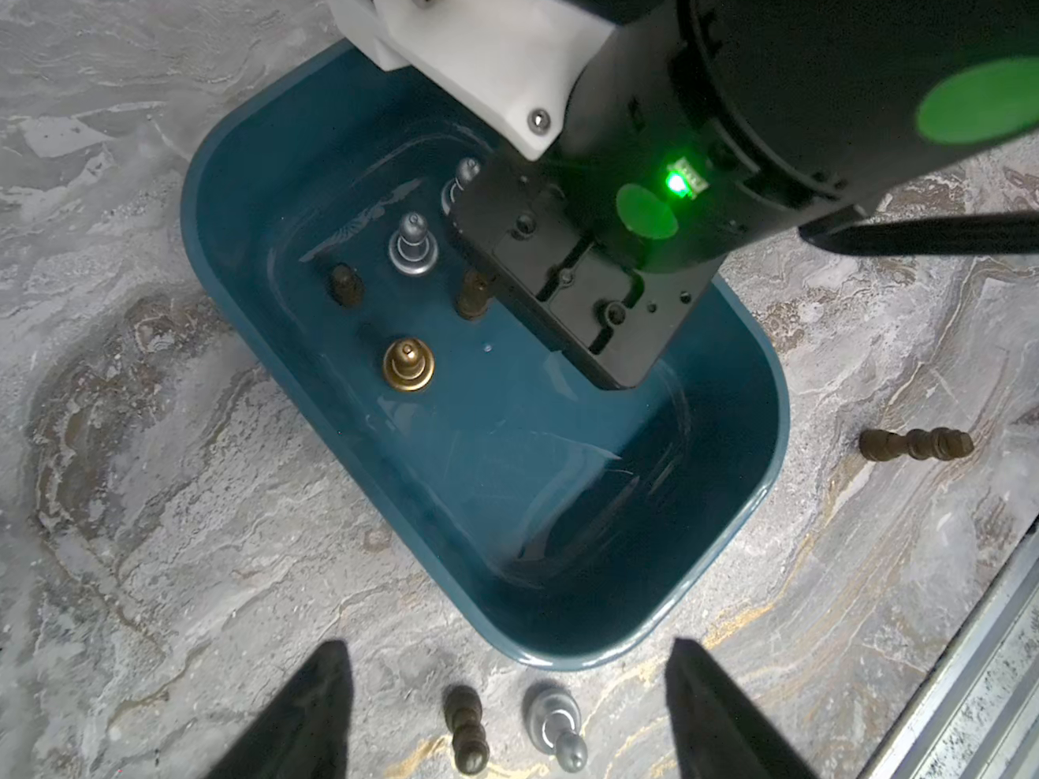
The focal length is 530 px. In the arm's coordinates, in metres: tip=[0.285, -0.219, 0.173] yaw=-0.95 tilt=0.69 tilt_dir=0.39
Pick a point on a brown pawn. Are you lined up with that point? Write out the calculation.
Brown pawn: at (947, 445)
Where the gripper would land if lowered straight down: (465, 581)
Offset right in the image ≈ 0.234 m
Offset up in the image ≈ 0.048 m
Image right, in the arm's axes = (cos(yaw), sin(yaw)) = (cos(-0.95), sin(-0.95)) = (0.582, -0.813)
Image up, in the arm's axes = (-sin(yaw), cos(yaw)) = (0.813, 0.582)
Move = offset right × image right + offset up × image up = 0.234 × (0.582, -0.813) + 0.048 × (0.813, 0.582) = (0.175, -0.162) m
Goal = tip + move = (0.285, -0.219) + (0.175, -0.162) = (0.460, -0.381) m
Length of the move = √(0.175² + (-0.162)²) = 0.238 m
Lined up (within 0.02 m)? 0.238 ≥ 0.02, so no
